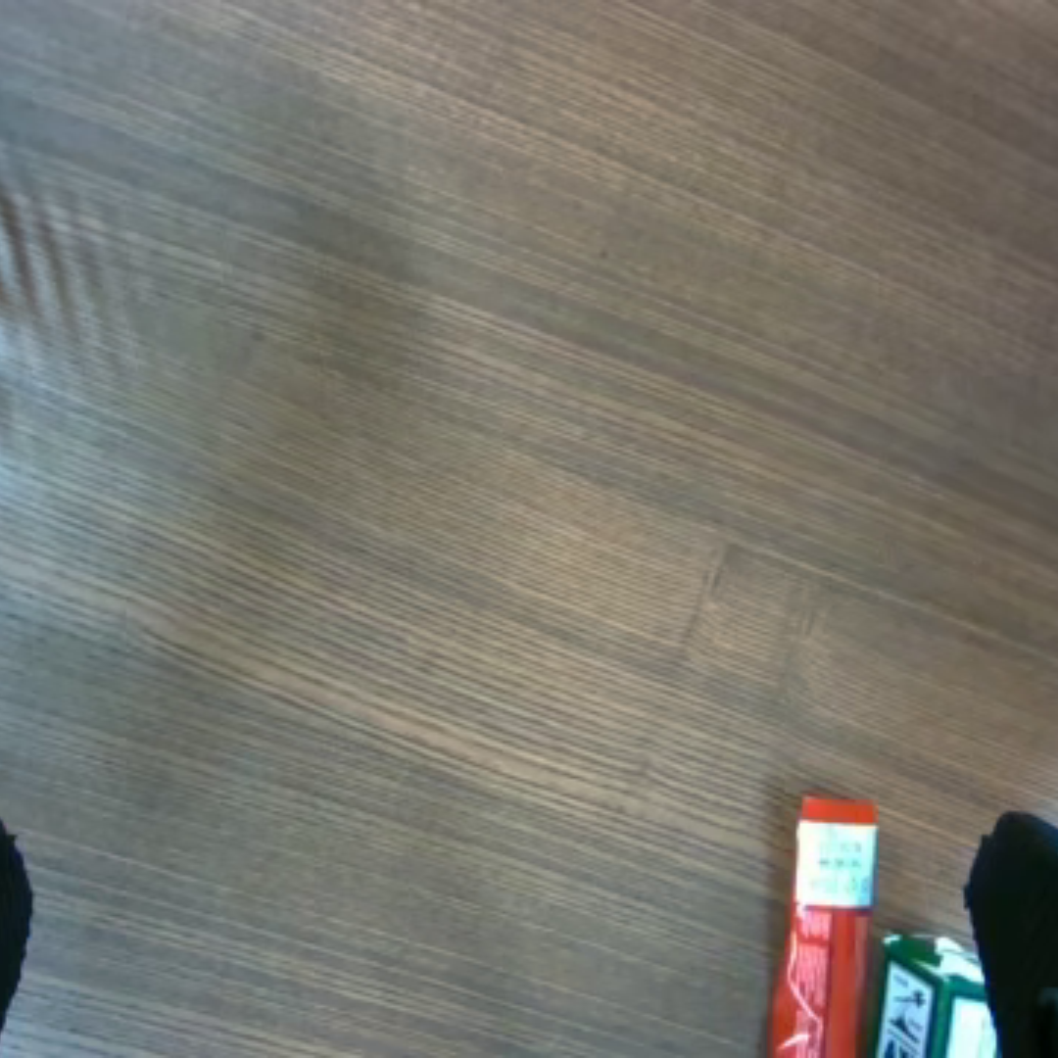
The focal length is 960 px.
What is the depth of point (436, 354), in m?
0.309
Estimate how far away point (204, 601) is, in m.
0.286
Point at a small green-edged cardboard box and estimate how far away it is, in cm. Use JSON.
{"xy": [936, 1018], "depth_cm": 27.4}
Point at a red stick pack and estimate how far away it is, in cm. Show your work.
Pixel: (827, 950)
Edge pixels: (792, 927), (868, 935)
Size in pixels = √((868 − 792)² + (935 − 927)²) = 76 px
Physical size ≈ 2.5 cm
Distance = focal length × physical size ÷ size in pixels = 960 × 2.5 ÷ 76 = 31.6 cm
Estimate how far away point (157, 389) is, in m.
0.292
